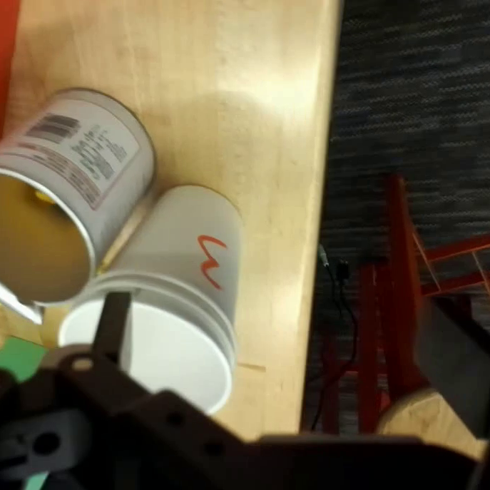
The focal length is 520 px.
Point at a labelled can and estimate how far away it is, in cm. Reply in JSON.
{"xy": [36, 205], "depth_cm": 28.8}
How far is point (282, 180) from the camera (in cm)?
27.5
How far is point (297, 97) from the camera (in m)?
0.246
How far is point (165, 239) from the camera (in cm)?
24.4
